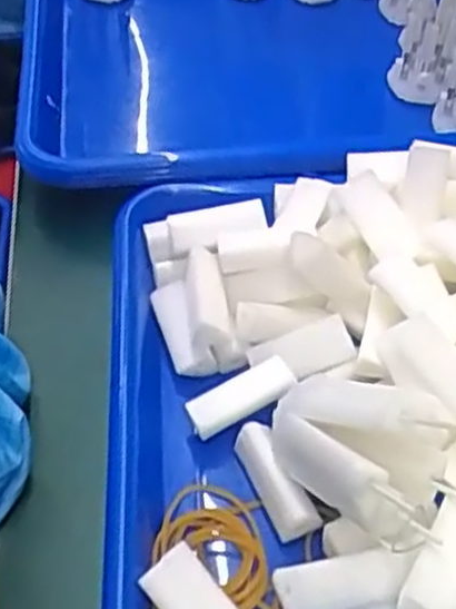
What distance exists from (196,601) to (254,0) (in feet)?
1.354

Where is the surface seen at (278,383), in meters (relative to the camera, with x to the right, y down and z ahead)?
(0.021, 0.032, 0.351)

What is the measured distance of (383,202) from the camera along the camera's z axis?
37.8 cm

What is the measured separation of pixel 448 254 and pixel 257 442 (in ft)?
0.375

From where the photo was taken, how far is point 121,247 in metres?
0.410

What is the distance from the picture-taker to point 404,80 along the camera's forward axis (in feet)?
1.634

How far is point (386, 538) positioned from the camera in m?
0.306

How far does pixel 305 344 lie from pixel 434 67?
21.4 centimetres

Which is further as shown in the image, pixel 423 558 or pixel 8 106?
pixel 8 106

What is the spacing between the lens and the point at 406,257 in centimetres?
36.4

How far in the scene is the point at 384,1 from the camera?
0.556 m

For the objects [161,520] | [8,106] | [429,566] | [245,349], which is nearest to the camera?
[429,566]

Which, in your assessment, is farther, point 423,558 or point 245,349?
point 245,349

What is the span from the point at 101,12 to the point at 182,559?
0.387 metres

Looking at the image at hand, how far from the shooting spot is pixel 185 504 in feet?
1.124

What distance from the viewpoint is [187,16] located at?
59.1 centimetres

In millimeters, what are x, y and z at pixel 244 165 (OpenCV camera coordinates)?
(9, -73, 435)

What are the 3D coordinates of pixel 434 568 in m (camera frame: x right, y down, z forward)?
(0.070, 0.088, 0.293)

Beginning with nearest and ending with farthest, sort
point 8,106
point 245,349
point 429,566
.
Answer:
1. point 429,566
2. point 245,349
3. point 8,106

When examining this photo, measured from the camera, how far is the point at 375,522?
0.301 meters

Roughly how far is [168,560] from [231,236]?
0.476 ft

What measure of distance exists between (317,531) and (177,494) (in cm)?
5.7
